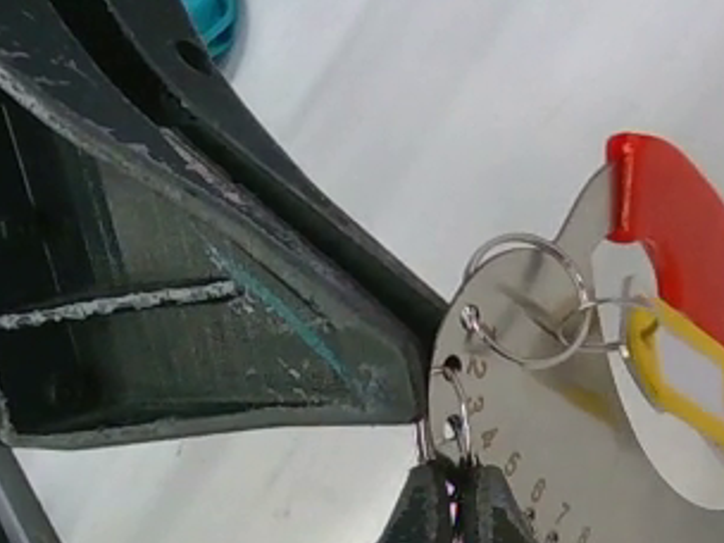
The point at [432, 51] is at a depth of thirty-nine centimetres.
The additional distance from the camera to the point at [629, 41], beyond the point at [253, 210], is seventeen centimetres.
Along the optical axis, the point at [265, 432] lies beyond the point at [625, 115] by six centimetres.
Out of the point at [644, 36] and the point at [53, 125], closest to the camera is the point at [53, 125].
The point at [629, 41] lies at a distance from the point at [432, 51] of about nine centimetres.
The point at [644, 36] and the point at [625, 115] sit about three centimetres from each other.
